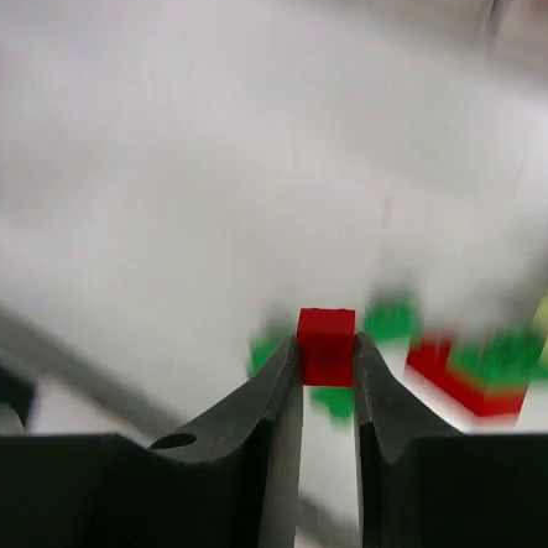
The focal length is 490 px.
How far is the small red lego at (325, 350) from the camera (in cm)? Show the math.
True size ~ 2.3 cm
Edge pixels: (325, 308), (325, 386)
Apparent size = 386 - 308 = 78 px
Depth = focal length * true size / apparent size = 490 * 2.3 / 78 = 14.4 cm
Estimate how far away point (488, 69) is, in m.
0.274
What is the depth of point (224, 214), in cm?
32.8
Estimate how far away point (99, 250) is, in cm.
35.7
